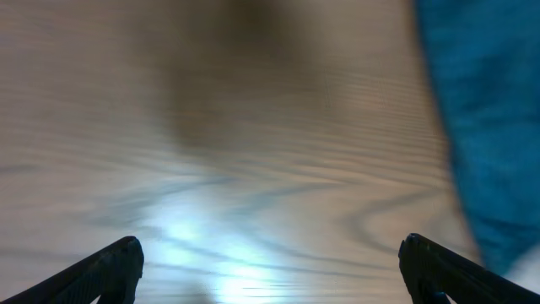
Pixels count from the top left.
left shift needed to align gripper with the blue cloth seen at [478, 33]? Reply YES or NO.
NO
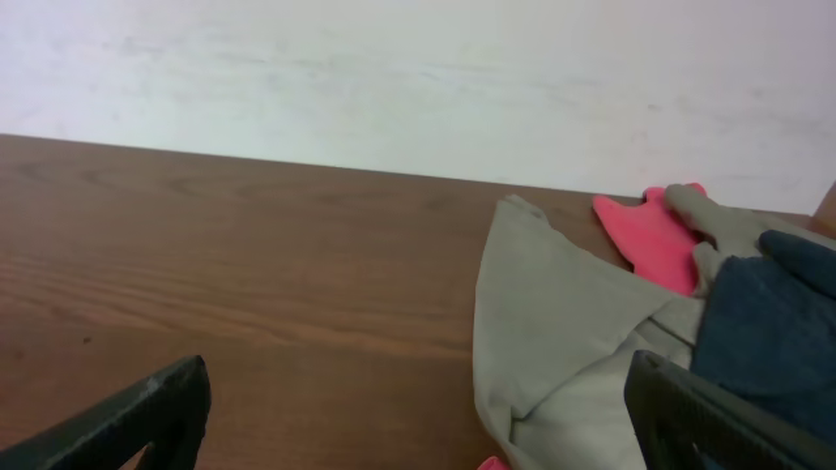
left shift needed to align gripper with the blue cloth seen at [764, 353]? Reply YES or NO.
NO
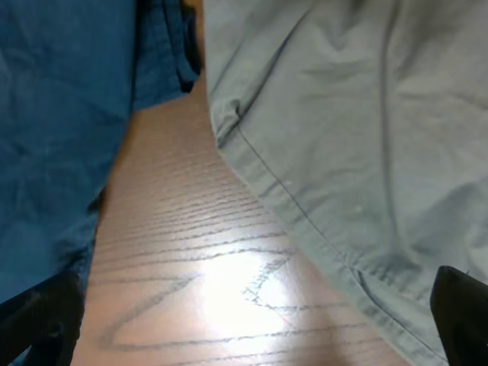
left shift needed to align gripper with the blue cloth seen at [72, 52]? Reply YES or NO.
YES
